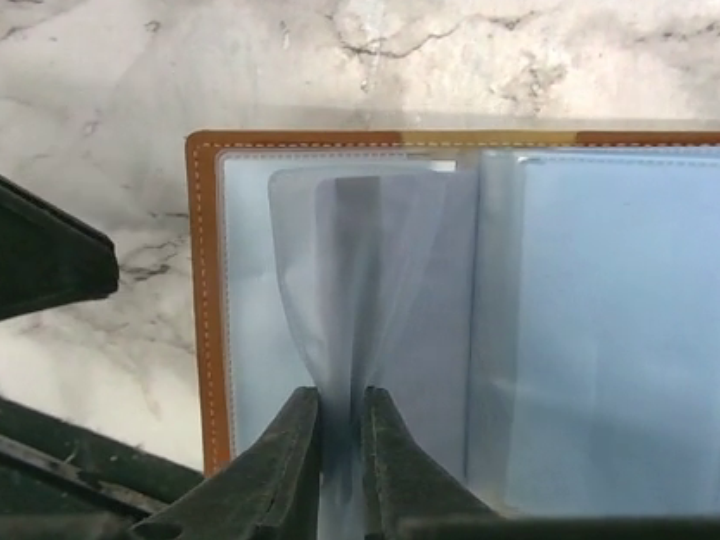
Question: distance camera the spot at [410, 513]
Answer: 7.8 cm

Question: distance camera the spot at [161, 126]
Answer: 23.0 cm

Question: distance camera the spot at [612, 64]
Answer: 16.9 cm

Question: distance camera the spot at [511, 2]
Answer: 17.8 cm

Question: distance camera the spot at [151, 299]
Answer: 24.1 cm

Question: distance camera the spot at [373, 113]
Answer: 19.8 cm

